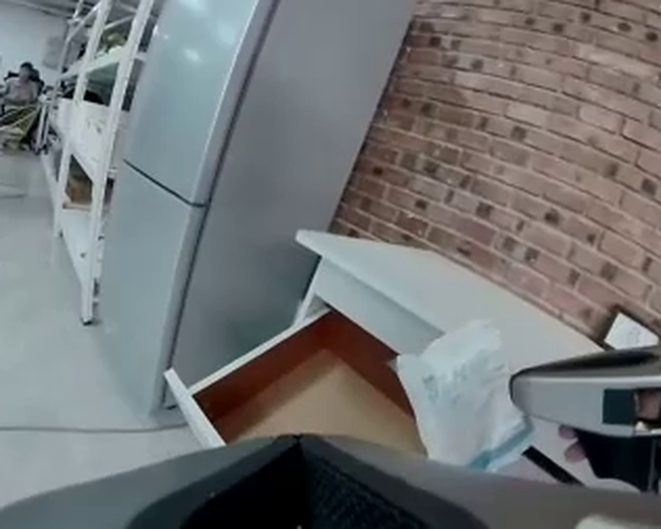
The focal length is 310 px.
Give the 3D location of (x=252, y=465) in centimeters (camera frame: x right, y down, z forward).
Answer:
(-2.1, 5.7, 7.7)

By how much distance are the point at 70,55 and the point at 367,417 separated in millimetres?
4247

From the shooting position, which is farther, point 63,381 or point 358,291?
point 63,381

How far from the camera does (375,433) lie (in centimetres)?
46.8

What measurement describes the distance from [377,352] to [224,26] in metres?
0.710

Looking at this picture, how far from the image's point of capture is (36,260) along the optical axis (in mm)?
1237

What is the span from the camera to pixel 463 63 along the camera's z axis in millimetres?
866

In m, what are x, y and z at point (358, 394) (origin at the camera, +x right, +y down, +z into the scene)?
(0.051, 0.225, 0.521)

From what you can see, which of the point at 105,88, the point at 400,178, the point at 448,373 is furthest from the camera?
the point at 105,88

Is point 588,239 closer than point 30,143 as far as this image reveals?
Yes

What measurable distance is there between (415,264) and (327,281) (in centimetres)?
20.4

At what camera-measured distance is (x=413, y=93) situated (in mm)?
966

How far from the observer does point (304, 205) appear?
91.6cm

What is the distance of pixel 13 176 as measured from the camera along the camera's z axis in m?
2.094

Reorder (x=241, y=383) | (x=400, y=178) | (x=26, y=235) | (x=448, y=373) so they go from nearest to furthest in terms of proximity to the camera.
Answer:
(x=448, y=373)
(x=241, y=383)
(x=400, y=178)
(x=26, y=235)

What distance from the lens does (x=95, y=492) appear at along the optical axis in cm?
5.3

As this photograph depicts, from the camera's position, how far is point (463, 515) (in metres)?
0.056

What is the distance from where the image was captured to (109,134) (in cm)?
85.1

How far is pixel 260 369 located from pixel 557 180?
33.46 inches

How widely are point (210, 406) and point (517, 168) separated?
91.9 cm

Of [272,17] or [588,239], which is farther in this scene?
[588,239]

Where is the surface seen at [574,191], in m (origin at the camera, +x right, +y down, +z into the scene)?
(0.631, -0.195, 0.714)

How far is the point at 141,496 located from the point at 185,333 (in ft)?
2.617
